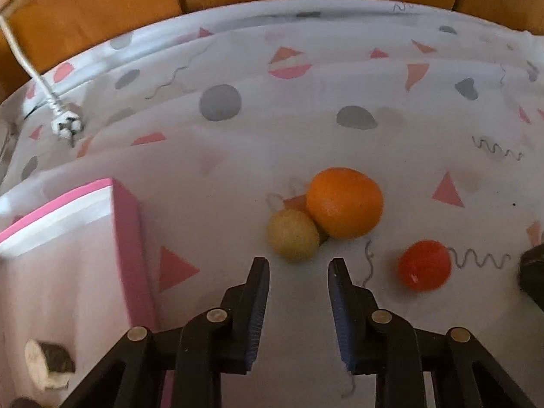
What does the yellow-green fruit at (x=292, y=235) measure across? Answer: 2.5 centimetres
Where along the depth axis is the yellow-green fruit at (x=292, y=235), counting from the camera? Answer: 12.7 centimetres
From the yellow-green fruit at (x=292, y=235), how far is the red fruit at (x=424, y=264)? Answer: 6.8 centimetres
